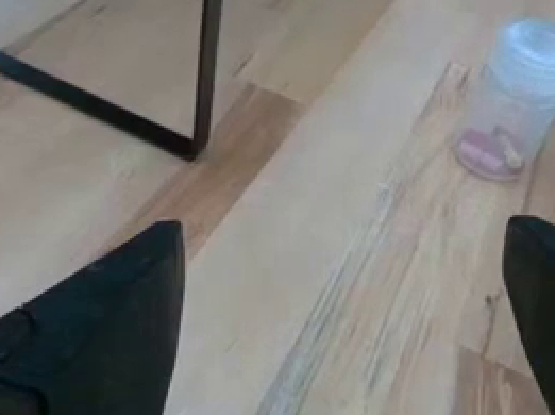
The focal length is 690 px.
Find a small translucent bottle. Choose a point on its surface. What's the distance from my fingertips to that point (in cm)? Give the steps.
Where the fingertips would meet: pixel (344, 252), depth: about 11.0 cm
Small translucent bottle: pixel (536, 52), depth: about 26.0 cm
Forward = object depth - fingertip depth = 26.0 - 11.0 = 15.0 cm
Right of the fingertips: about 8.7 cm
Down from the fingertips: about -4.9 cm
Straight-line distance = sqrt(forward^2 + right^2 + down^2) = sqrt(15.0^2 + 8.7^2 + (-4.9)^2) = 18.0 cm
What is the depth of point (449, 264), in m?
0.25
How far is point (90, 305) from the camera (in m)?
0.07
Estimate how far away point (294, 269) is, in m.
0.24
